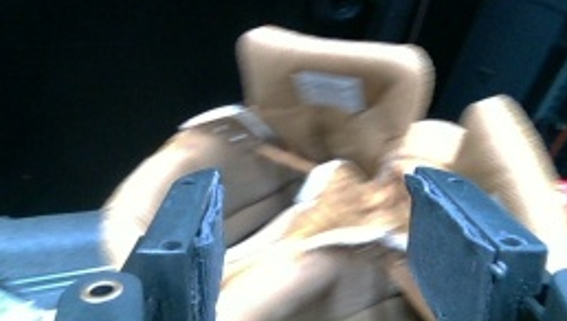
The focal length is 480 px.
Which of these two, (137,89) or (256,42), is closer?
(256,42)

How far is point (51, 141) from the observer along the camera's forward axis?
136.8 cm

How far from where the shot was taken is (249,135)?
0.881ft

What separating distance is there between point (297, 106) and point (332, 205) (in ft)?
0.238

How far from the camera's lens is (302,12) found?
55.83 inches

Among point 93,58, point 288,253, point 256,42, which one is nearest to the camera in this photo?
point 288,253

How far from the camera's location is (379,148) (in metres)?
0.233

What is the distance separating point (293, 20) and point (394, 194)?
1278 mm

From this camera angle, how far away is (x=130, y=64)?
52.18 inches

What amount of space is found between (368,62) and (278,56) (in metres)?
0.049

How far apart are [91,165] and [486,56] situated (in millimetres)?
1296

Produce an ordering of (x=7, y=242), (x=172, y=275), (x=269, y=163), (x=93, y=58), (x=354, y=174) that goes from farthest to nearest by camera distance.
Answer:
1. (x=7, y=242)
2. (x=93, y=58)
3. (x=269, y=163)
4. (x=354, y=174)
5. (x=172, y=275)

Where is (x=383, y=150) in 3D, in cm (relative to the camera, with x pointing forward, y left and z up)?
(23.1, -4.8, 0.5)

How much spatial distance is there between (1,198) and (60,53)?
50.4cm

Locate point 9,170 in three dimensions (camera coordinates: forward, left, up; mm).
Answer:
(1370, 795, -29)

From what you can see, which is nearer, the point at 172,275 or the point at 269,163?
the point at 172,275

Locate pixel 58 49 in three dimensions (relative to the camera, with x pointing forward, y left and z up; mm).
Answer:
(1229, 582, 287)

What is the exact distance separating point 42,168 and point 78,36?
428 mm

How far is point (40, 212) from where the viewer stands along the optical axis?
1.487 meters

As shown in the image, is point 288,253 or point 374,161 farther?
point 374,161

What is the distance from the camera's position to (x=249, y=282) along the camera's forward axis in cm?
17.7

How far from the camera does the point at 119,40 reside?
4.181ft

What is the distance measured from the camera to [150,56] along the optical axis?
52.40 inches
